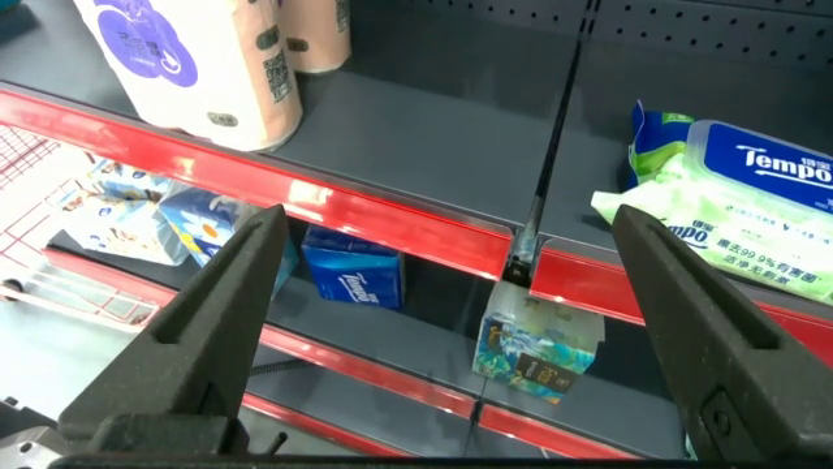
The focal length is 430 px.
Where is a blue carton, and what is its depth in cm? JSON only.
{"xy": [354, 266], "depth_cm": 65.8}
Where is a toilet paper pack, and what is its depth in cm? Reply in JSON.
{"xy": [195, 51], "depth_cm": 30.4}
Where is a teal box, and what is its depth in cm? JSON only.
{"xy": [539, 339], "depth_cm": 50.6}
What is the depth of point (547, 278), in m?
0.320
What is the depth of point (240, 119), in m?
0.341
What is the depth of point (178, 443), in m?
0.062
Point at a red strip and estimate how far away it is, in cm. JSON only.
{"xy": [501, 421], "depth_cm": 65.8}
